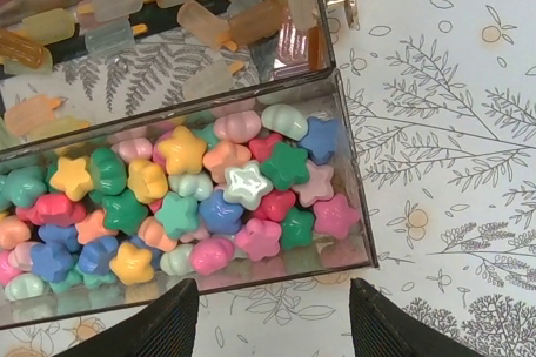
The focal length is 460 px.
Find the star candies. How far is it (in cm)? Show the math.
Pixel: (172, 207)
Edge pixels: (168, 195), (190, 231)
Size in the image = √((190 − 168)² + (231 − 195)²) = 42 px
True size ≈ 2.2 cm
Distance = focal length × true size ÷ size in the image = 460 × 2.2 ÷ 42 = 24.1 cm
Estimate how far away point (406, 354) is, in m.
0.086
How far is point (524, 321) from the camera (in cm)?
24.5
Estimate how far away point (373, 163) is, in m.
0.243
